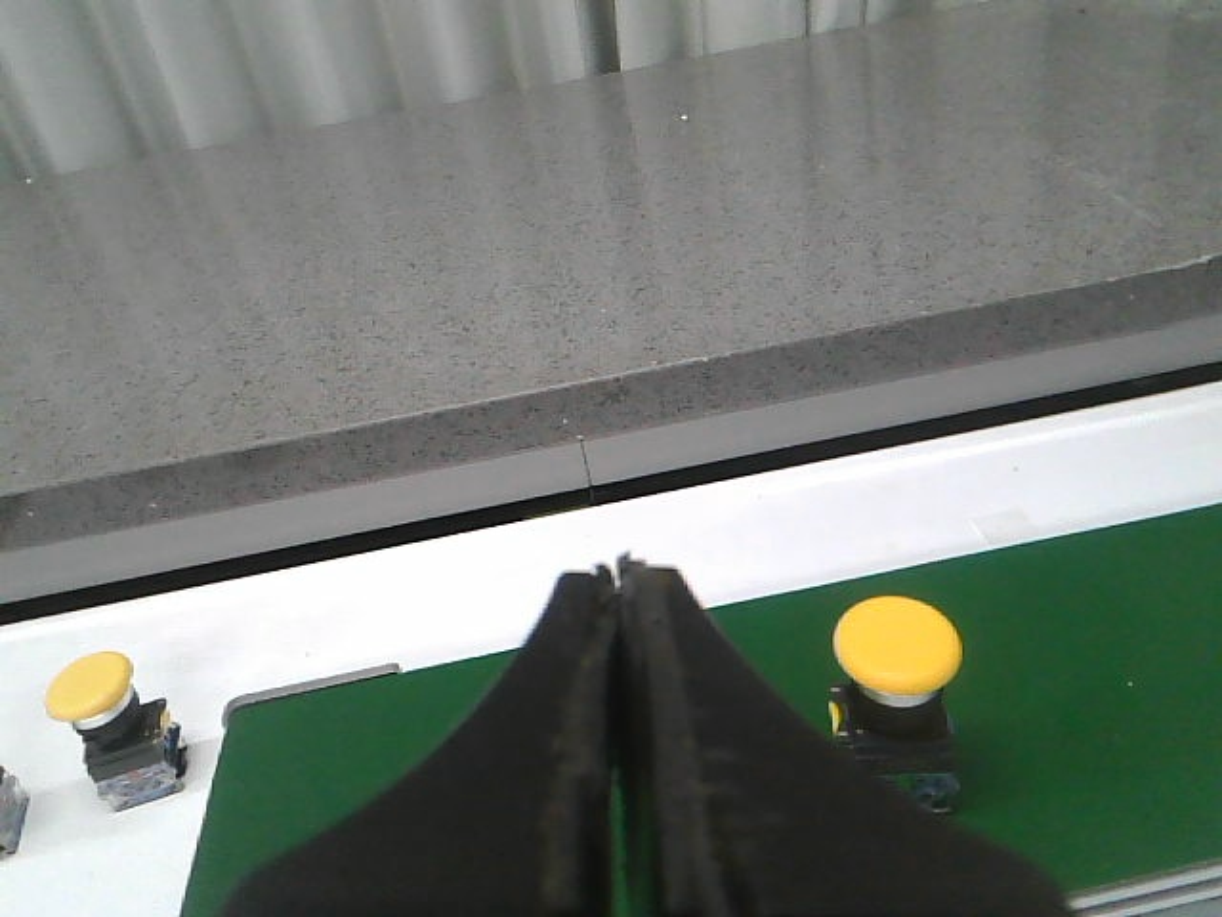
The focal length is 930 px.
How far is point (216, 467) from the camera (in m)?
0.544
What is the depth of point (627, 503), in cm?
59.8
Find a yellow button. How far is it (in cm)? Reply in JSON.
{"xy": [898, 644], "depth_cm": 30.6}
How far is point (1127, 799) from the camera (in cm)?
32.2
